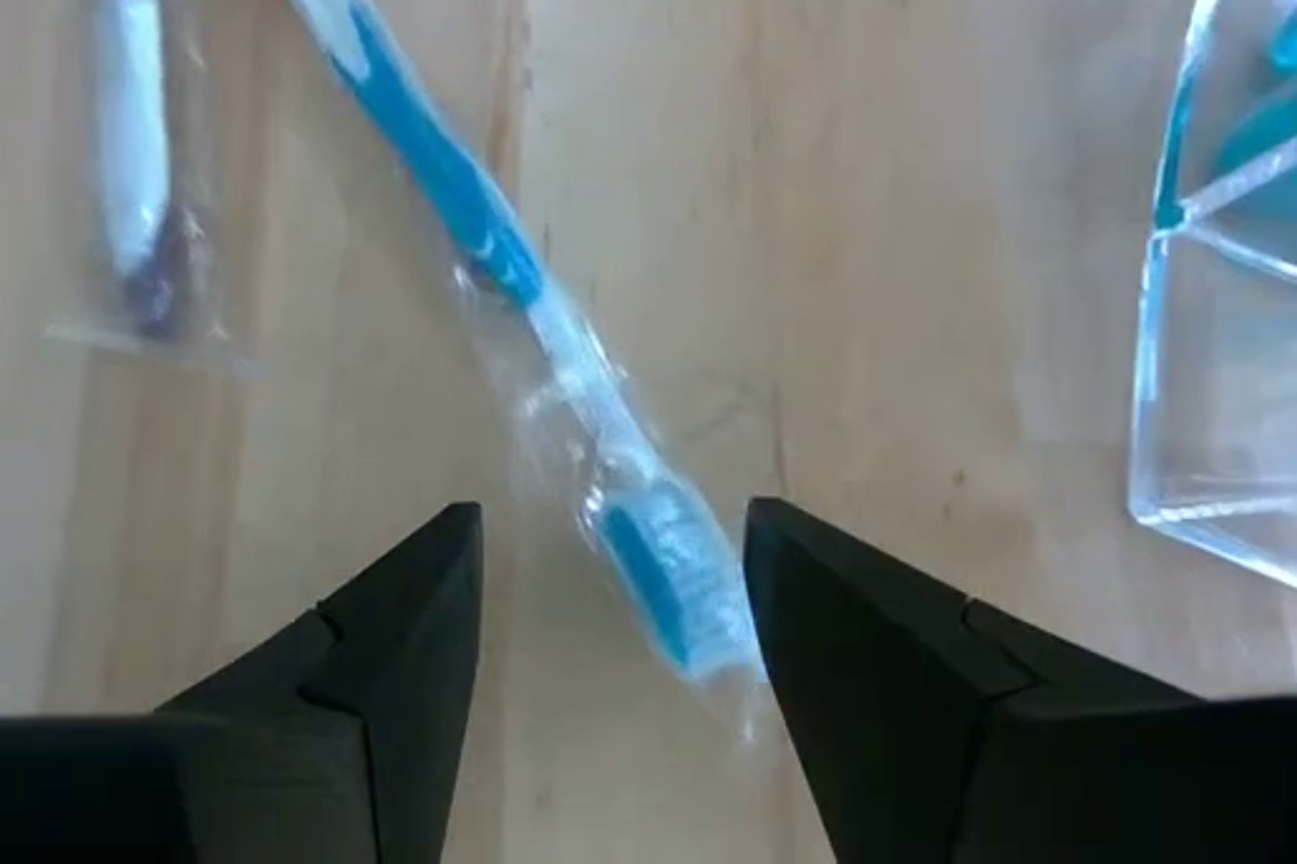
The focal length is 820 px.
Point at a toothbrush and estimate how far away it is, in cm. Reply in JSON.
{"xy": [134, 129], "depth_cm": 14.0}
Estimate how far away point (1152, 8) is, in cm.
16.8
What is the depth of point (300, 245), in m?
0.141
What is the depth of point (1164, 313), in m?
0.151
